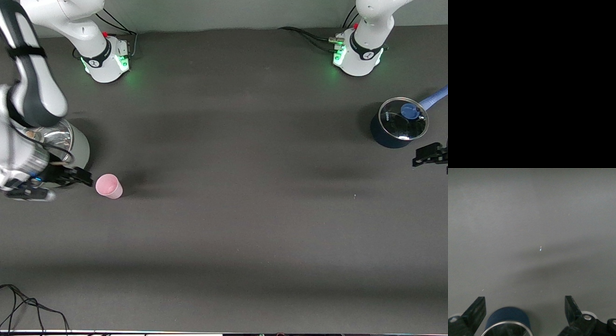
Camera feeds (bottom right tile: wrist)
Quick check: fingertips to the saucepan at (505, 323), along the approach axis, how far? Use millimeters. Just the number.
235
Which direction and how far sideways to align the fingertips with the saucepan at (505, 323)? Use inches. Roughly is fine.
3 left
